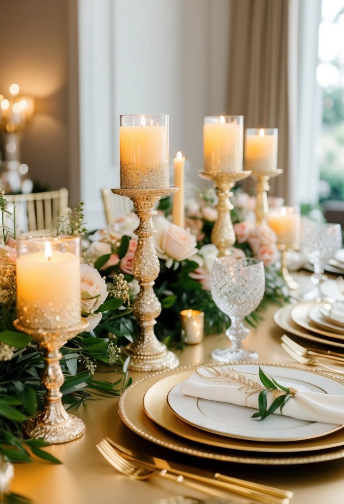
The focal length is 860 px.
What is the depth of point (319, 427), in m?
1.04
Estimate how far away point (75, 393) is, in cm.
117.7
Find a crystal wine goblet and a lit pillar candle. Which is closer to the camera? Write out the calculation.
Crystal wine goblet: at (236, 301), depth: about 134.0 cm
Lit pillar candle: at (48, 283), depth: about 102.3 cm
Compare the depths: 102.3 < 134.0
Answer: lit pillar candle
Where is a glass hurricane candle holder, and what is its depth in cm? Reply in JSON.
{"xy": [50, 321], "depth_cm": 102.6}
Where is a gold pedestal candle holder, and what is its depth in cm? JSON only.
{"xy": [146, 277], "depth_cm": 133.6}
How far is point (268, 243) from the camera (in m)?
1.80
